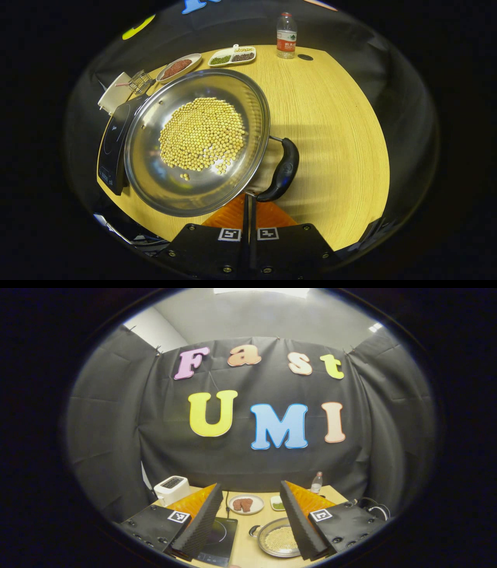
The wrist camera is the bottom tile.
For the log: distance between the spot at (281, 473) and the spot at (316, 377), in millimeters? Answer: Around 870 millimeters.
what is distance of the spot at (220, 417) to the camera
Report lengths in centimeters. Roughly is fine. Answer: Around 81 centimeters.
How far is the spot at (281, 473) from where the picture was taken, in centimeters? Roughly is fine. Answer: Around 79 centimeters.
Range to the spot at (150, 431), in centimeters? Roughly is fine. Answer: Around 81 centimeters.
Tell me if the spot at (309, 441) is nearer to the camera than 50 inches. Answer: Yes.
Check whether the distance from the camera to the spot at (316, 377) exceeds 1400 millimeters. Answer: No.
